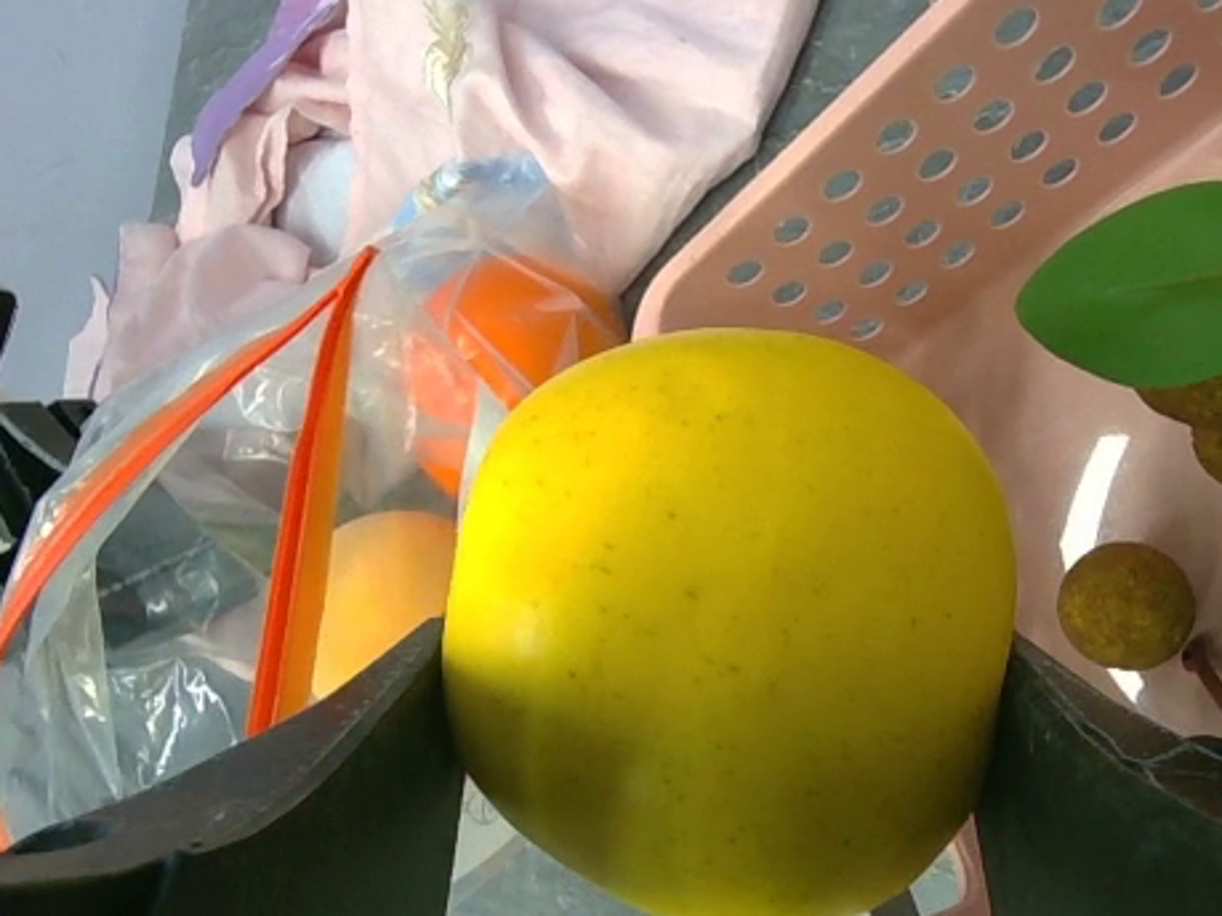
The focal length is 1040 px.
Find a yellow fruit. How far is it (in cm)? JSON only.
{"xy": [738, 579], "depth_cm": 11.0}
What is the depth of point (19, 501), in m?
0.363
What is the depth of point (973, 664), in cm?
11.7
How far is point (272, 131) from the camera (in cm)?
48.8
